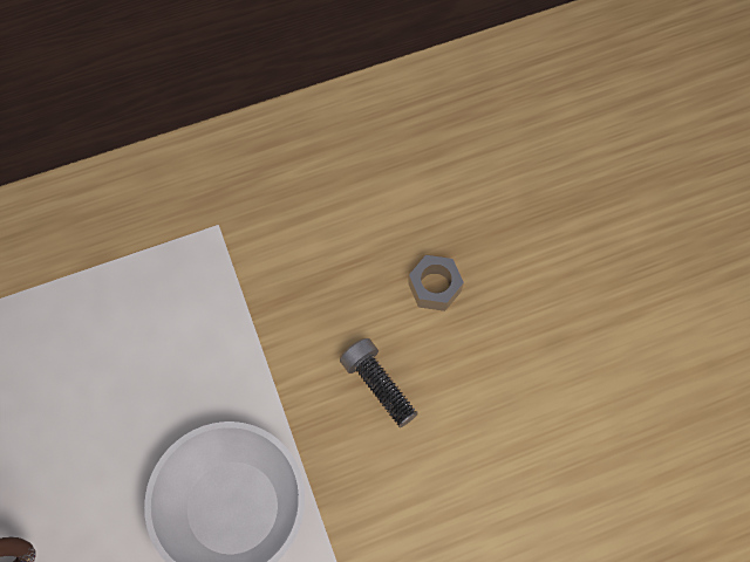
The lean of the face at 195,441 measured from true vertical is 20 degrees.
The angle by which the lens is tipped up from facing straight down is 21 degrees.
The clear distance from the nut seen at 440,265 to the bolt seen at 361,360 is 4 cm.
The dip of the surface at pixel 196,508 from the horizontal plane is 0 degrees.
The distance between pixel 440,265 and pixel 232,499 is 20 cm.
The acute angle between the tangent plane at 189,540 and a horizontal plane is 55 degrees.
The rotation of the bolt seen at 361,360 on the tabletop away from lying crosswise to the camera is 53 degrees.
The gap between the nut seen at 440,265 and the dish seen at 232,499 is 13 cm.
